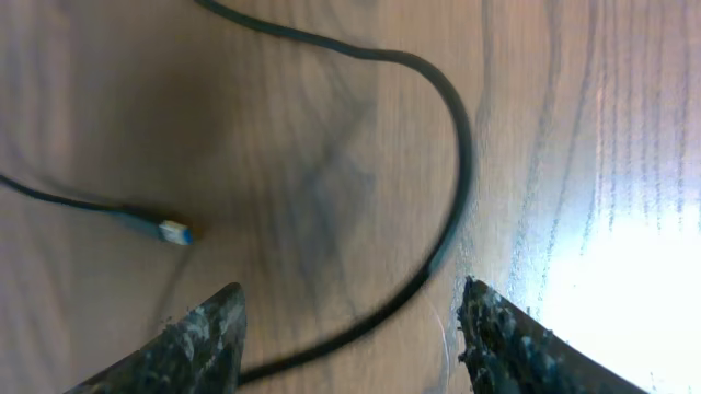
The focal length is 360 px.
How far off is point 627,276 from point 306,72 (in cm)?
17.4

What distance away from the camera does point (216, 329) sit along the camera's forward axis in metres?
0.080

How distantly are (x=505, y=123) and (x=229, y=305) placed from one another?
138mm

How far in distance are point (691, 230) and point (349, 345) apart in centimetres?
15.7

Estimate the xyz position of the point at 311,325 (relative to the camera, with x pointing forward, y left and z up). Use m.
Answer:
(0.180, 0.018, -0.066)

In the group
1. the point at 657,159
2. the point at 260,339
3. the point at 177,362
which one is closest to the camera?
the point at 177,362

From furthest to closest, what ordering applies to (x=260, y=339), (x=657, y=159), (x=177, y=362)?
(x=260, y=339) → (x=657, y=159) → (x=177, y=362)

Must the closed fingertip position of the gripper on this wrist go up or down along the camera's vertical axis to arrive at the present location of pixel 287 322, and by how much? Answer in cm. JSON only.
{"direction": "down", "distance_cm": 3.0}

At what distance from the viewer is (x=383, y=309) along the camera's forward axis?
172 millimetres

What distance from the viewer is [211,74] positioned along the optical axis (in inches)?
7.45

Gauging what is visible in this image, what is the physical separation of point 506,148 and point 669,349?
108 millimetres

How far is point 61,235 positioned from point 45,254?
0.055 ft

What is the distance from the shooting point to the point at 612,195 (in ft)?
0.500

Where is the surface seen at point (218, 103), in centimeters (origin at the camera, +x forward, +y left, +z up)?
(18.9, 6.9, 4.9)

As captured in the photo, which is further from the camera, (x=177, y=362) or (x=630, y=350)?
(x=630, y=350)

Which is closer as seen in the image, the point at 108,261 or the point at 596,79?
the point at 596,79

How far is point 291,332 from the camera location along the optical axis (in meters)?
0.182

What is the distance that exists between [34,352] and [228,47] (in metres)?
0.217

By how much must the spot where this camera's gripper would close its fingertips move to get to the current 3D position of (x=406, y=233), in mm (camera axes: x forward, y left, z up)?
(75, -29, 17)

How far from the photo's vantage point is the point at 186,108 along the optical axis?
0.631ft

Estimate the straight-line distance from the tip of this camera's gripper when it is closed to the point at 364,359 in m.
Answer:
0.092

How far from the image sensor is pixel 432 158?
0.167m

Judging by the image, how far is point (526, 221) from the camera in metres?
0.159

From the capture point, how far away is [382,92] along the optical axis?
17.2cm

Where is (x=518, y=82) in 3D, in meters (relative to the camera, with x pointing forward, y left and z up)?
(0.160, -0.077, 0.051)

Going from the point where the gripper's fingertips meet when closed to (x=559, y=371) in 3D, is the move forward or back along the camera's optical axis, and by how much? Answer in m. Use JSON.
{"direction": "back", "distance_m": 0.037}
